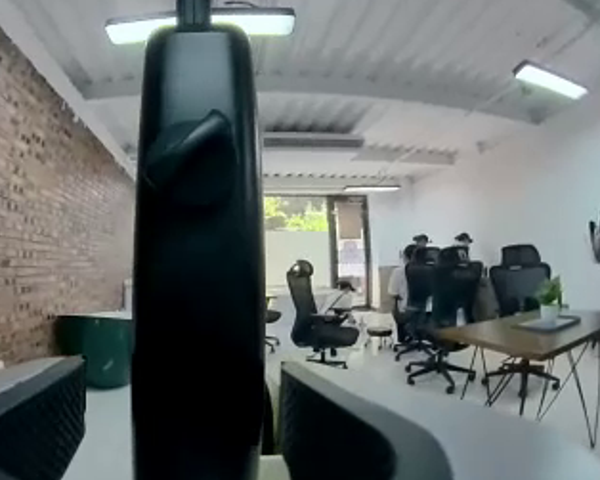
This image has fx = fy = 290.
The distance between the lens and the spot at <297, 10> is 166.1 cm.
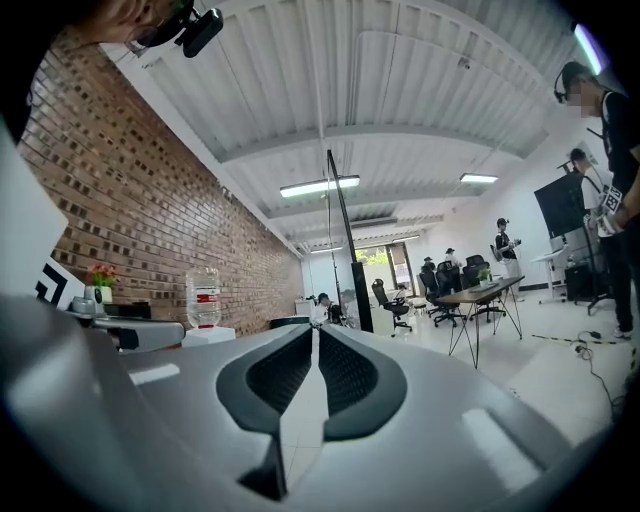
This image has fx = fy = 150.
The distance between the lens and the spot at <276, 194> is 240.4 cm.
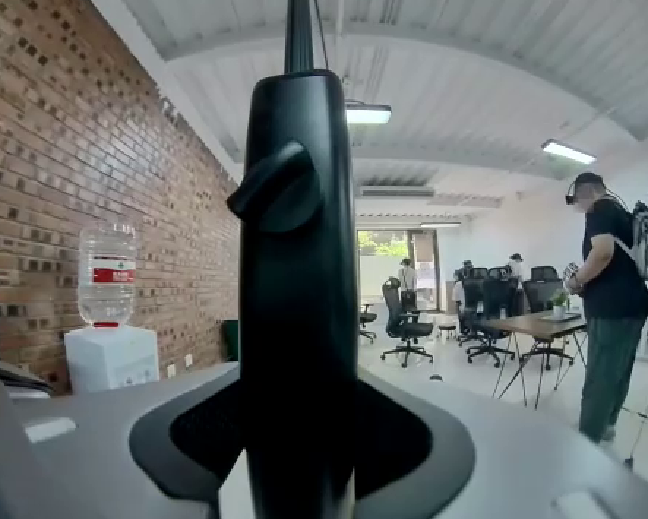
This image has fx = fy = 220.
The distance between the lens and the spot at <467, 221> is 423.0 cm.
